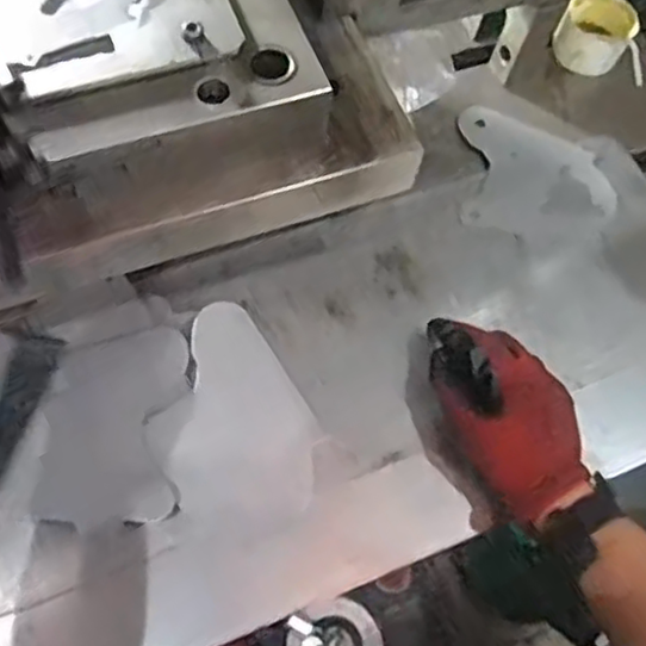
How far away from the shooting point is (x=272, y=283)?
624 mm

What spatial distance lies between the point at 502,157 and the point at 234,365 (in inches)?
12.54

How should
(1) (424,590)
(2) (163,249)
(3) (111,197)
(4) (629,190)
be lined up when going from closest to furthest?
1. (3) (111,197)
2. (2) (163,249)
3. (1) (424,590)
4. (4) (629,190)

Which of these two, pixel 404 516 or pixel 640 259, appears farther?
pixel 640 259

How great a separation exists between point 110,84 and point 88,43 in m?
0.035

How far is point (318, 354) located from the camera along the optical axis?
610mm

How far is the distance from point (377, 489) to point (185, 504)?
136 mm

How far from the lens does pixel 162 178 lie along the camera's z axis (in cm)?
46.8

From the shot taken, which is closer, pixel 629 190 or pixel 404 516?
pixel 404 516

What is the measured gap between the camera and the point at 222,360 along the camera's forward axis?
567mm

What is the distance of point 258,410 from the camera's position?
0.568 metres

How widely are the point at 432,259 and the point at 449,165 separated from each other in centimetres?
10.0

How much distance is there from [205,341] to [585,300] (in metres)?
0.315

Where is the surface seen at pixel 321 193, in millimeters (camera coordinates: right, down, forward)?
(-1, -89, 523)

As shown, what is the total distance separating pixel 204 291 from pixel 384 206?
0.174 m

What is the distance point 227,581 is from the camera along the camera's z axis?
540 millimetres

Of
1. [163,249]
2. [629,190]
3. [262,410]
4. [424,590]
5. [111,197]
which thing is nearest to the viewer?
[111,197]

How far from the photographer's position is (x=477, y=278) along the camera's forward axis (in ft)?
2.115

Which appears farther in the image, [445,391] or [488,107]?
[488,107]

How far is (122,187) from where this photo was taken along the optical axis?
461 millimetres

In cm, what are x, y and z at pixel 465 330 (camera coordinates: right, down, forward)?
(10.3, 0.4, 57.5)

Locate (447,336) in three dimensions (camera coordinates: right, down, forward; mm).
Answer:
(93, 8, 590)

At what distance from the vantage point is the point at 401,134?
1.703ft
